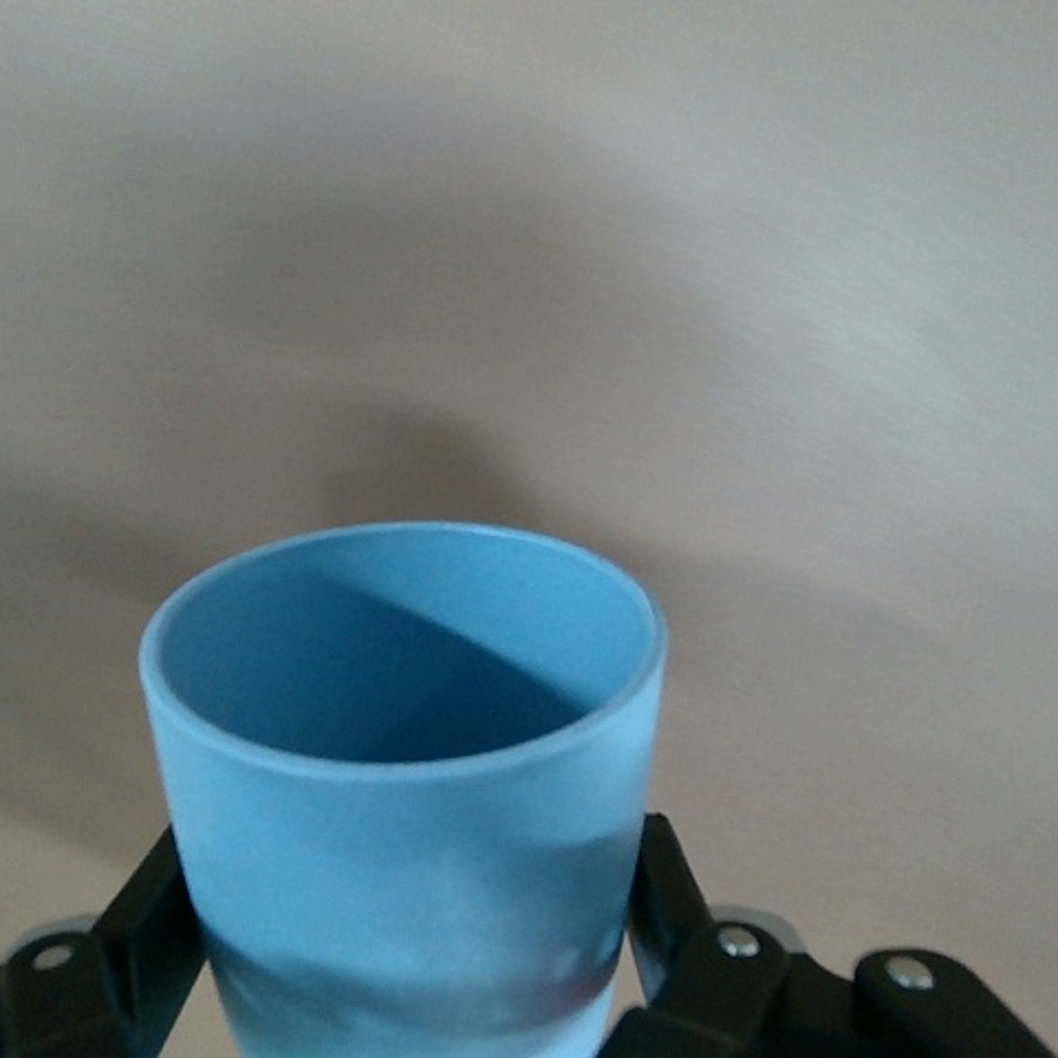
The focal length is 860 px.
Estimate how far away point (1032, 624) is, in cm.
21.6
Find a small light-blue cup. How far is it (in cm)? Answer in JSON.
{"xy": [406, 710], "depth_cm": 16.8}
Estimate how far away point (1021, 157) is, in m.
0.186
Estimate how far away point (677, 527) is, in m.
0.223
